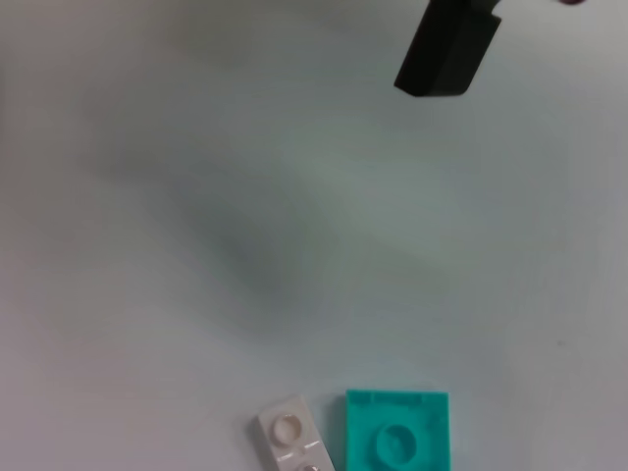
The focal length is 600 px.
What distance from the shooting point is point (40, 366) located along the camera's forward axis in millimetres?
197

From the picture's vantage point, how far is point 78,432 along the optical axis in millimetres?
193

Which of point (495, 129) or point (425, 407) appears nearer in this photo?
point (425, 407)

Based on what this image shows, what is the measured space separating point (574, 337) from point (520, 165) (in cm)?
6.2

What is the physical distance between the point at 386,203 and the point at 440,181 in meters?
0.021

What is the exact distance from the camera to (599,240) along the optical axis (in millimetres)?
209

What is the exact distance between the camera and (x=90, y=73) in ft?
0.730

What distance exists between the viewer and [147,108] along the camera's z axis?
0.219 meters

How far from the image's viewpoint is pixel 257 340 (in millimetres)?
200

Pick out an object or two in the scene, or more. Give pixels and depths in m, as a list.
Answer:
- small white plate (291, 438): 0.184 m
- block (397, 432): 0.187 m

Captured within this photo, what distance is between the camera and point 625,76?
224mm

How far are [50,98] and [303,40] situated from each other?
0.095 meters

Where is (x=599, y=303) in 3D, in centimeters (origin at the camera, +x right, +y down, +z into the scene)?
(9.9, 2.2, 20.4)

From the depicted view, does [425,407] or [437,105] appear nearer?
[425,407]

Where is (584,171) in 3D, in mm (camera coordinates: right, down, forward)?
(99, -24, 215)

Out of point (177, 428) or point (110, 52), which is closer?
point (177, 428)

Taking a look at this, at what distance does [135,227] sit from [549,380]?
0.148 metres

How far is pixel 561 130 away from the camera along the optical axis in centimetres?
21.8
